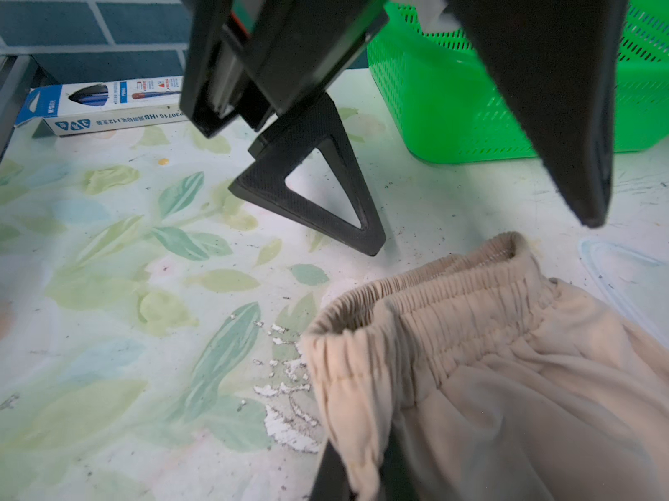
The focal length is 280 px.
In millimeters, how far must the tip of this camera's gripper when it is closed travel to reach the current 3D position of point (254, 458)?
71

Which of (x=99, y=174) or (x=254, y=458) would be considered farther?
(x=99, y=174)

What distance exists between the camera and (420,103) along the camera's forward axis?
0.22 metres

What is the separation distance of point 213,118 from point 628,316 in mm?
280

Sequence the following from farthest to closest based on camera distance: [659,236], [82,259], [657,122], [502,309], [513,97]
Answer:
1. [657,122]
2. [659,236]
3. [82,259]
4. [502,309]
5. [513,97]

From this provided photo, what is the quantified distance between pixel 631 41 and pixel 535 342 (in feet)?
1.35

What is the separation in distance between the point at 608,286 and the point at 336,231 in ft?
0.71

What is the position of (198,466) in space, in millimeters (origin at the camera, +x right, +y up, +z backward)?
(-61, -92, -131)

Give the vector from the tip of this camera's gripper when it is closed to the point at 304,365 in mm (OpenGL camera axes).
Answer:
(-23, -6, -65)

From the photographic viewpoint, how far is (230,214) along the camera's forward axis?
217 millimetres

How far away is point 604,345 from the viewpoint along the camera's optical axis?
0.15 m

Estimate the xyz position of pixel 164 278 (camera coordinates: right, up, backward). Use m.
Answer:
(-0.105, -0.017, -0.185)

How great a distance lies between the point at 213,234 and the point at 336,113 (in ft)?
0.40

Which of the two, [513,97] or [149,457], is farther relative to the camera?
[149,457]

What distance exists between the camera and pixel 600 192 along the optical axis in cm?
6.3

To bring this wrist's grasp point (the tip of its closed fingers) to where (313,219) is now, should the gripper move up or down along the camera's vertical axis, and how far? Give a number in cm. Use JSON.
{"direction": "up", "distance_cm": 6.6}

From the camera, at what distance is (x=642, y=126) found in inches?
9.99

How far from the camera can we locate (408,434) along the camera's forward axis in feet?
0.39

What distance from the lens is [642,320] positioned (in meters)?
0.18

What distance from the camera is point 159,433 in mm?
139

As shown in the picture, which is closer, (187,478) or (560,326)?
(187,478)

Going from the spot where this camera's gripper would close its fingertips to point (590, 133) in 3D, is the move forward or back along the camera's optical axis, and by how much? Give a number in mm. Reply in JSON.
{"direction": "back", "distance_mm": 39}

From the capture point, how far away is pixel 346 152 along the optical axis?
13.9 cm

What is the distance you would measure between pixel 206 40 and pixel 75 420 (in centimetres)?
16.6

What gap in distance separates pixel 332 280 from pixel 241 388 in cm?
7.8

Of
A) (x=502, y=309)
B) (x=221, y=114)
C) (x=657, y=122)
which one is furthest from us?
(x=657, y=122)

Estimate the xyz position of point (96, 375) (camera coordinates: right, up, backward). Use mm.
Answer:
(-120, -60, -152)
